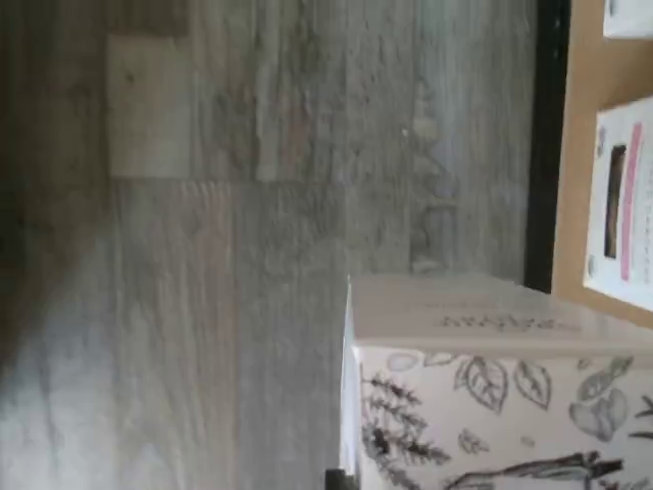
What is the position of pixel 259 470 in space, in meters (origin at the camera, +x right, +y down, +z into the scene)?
(-0.063, 0.178, 0.516)

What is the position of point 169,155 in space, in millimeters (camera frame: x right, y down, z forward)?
(-130, -79, 484)

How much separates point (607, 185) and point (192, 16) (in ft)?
1.066

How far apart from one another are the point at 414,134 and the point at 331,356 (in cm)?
19.3

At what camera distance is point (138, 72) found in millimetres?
477

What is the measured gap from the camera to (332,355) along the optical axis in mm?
507

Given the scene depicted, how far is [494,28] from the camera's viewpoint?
0.484 m

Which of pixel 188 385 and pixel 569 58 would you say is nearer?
pixel 569 58

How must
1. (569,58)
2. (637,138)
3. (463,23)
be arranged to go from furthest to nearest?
(463,23), (569,58), (637,138)

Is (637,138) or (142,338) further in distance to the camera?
(142,338)

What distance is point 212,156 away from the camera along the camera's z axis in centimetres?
48.6

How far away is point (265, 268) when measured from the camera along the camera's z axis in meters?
0.497

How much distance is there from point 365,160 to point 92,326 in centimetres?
25.6

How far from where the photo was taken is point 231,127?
484 millimetres

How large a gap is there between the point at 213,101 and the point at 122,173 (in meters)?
0.091

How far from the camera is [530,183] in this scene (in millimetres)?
498

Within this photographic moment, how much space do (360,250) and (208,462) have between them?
0.711 ft

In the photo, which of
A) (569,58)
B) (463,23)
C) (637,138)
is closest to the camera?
(637,138)

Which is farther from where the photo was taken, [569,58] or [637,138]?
[569,58]

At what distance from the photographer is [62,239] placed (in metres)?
0.488

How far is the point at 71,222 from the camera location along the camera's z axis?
0.487 metres

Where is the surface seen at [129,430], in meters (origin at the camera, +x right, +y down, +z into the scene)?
(-0.169, 0.142, 0.507)

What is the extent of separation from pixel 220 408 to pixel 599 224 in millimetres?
322
